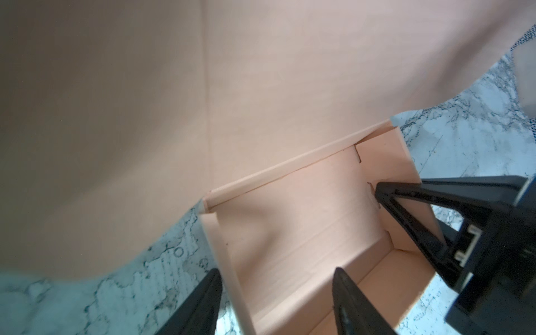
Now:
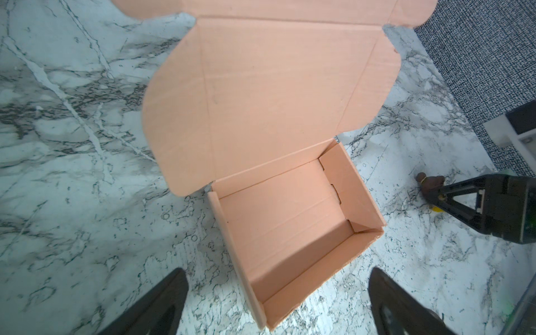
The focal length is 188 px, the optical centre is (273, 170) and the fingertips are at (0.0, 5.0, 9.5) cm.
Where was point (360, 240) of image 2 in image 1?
[405, 266]
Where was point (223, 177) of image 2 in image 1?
[223, 185]
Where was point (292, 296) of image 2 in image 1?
out of view
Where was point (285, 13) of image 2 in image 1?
out of view
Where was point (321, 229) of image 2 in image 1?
[354, 247]
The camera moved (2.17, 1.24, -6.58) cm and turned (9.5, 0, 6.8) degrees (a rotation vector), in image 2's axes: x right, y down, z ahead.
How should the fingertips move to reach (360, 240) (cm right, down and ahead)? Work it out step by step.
Same point in image 1: (405, 266)
Lens distortion: small
Without the rotation = (405, 266) rotated by (-9.5, 0, -6.8) degrees = (432, 290)
Shift in x = 432 - 360 = 72 px
Pixels from centre = 432 - 273 = 159 px
Depth = (focal length × move right - pixels from centre × move ahead) / shift = (188 × 2.17 - 159 × (-6.58)) / 72 = (407.96 - (-1046.22)) / 72 = 1454.18 / 72 = 20.2 cm
Right of the camera ≈ 9.4 cm
Down from the camera ≈ 7.1 cm
From the fingertips = (right, down, depth) - fingertips = (9.4, 7.1, 20.2) - (0.0, 5.0, 9.5) = (9.4, 2.1, 10.7) cm
Is that point where the fingertips would close? no
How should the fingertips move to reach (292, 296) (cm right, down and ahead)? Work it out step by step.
Same point in image 1: out of view, so can't triangulate
Estimated depth ≈ 16.0 cm
Right of the camera ≈ 1.6 cm
Down from the camera ≈ 10.1 cm
From the fingertips = (right, down, depth) - fingertips = (1.6, 10.1, 16.0) - (0.0, 5.0, 9.5) = (1.6, 5.1, 6.5) cm
Is that point where the fingertips would close? no
